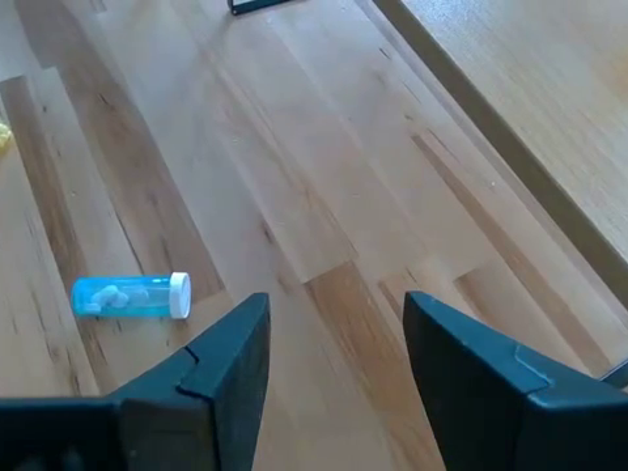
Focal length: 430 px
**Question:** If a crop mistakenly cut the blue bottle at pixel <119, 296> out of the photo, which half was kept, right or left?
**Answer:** Right

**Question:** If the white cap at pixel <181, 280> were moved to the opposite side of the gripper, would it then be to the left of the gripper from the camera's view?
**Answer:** No

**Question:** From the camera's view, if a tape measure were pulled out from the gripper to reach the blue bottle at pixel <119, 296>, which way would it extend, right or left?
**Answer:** Left

